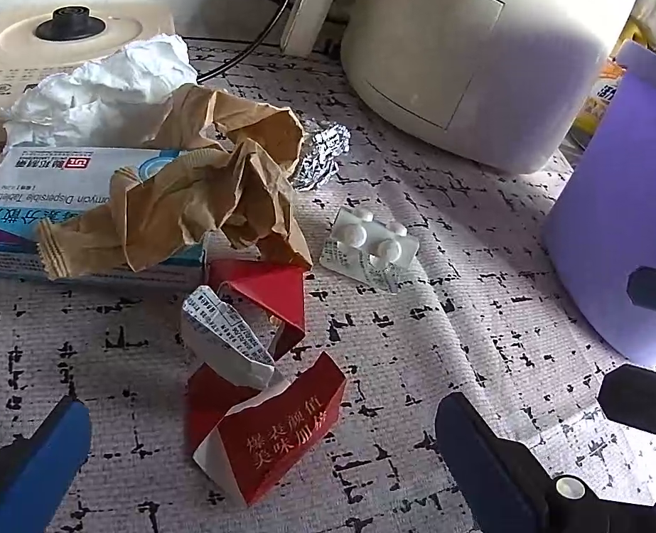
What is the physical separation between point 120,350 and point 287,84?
27.3 cm

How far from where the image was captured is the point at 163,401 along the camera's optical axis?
140mm

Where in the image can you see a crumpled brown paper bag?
(205,191)

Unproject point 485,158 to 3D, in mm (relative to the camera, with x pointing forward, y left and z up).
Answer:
(338, -132, 88)

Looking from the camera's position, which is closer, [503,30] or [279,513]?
[279,513]

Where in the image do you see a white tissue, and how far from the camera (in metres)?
(111,92), 0.173 metres

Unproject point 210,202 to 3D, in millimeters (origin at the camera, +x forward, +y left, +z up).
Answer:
(128, 35, 20)

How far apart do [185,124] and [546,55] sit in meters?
0.263

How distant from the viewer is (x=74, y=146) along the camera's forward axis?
0.177 meters

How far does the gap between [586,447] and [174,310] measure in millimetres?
218

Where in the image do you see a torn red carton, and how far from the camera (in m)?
(269, 433), 0.132 m

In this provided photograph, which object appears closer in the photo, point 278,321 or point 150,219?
point 150,219

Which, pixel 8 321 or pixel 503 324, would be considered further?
pixel 503 324

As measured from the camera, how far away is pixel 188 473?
12.6 cm

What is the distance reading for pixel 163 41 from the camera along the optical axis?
7.05 inches

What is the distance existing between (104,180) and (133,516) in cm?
12.8

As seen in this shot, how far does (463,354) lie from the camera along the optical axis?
202mm

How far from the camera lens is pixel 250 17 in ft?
1.261

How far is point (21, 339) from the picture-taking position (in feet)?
0.432

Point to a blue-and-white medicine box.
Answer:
[26,205]

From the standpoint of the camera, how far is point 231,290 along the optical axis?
0.132 meters

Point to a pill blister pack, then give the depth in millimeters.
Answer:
(367, 248), 203 millimeters

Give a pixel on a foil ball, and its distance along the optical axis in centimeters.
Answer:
(322, 151), 21.7 centimeters
